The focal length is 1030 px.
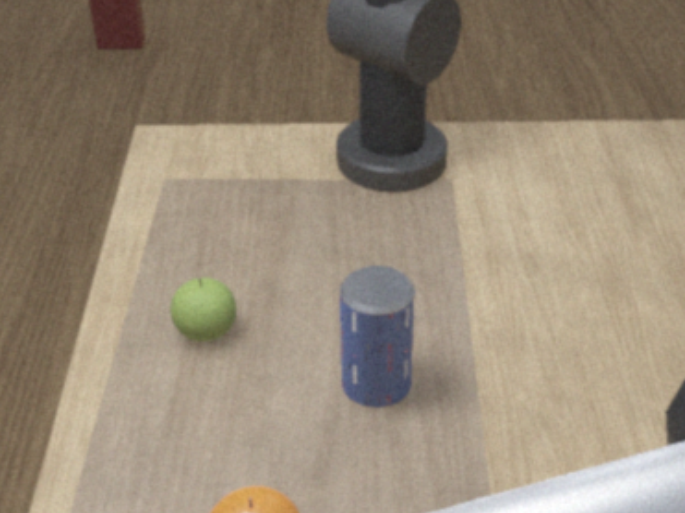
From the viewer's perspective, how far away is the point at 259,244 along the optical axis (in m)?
1.153

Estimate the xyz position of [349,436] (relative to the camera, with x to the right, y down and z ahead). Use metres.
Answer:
(0.007, 0.161, 0.922)

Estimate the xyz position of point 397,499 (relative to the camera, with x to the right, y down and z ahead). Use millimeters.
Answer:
(47, 205, 864)

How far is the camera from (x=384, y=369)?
3.001 feet

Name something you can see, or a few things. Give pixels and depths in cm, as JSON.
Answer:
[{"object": "can", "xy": [377, 334], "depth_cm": 88.8}]

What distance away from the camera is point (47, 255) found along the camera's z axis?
2.583m

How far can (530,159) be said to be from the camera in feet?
4.240

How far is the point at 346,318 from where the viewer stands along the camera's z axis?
897 mm

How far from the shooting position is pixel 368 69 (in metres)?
1.177

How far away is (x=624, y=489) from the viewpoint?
0.967ft

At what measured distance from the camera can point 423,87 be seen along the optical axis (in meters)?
1.197
